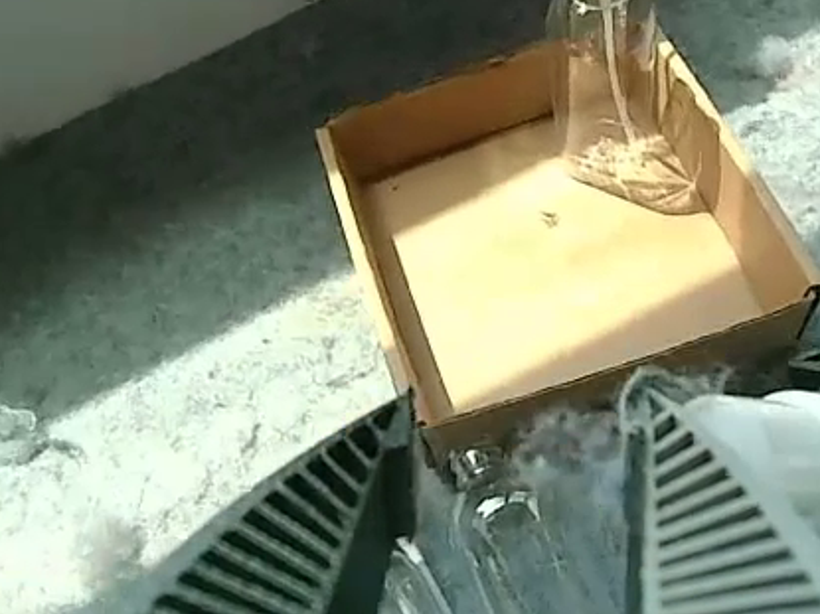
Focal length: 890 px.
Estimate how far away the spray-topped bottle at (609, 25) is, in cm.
33.3
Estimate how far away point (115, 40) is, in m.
0.452
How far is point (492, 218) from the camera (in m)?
0.393
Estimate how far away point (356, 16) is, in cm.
47.9
